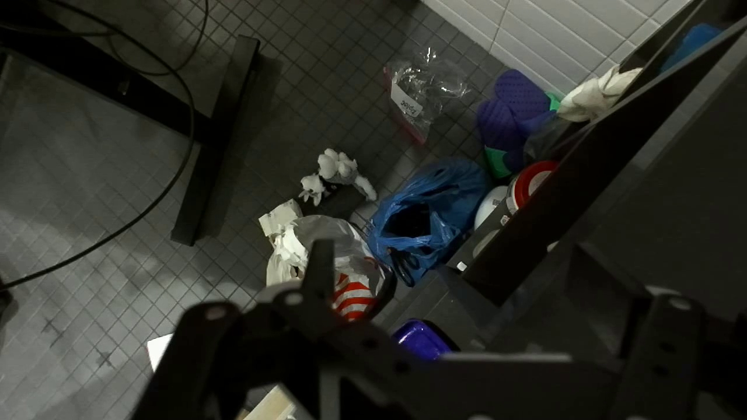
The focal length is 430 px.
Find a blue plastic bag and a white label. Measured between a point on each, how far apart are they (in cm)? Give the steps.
Blue plastic bag: at (423, 216), depth ≈ 98.9 cm
White label: at (405, 102), depth ≈ 109.9 cm
Offset in the image plane ≈ 29.2 cm
Depth offset = 109.9 - 98.9 = 11.0 cm
Total distance = sqrt(offset in the image plane^2 + depth offset^2) = sqrt(29.2^2 + 11.0^2) = 31.2 cm
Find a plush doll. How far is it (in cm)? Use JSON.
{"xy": [335, 174], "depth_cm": 111.6}
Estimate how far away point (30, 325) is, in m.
1.22
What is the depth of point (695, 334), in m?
0.10
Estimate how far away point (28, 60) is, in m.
0.58
